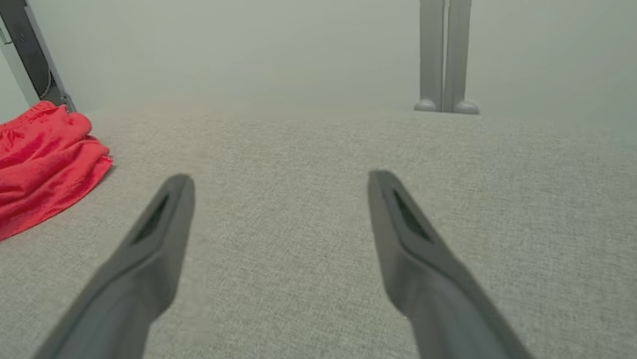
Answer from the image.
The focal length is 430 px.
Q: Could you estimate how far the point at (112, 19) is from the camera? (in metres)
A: 0.967 m.
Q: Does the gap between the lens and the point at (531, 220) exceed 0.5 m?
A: No.
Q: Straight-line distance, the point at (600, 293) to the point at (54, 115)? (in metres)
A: 0.511 m.
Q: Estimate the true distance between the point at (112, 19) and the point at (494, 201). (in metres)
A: 0.976 m.
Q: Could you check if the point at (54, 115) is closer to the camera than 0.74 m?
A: Yes.
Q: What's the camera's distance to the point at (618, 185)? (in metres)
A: 0.320 m.
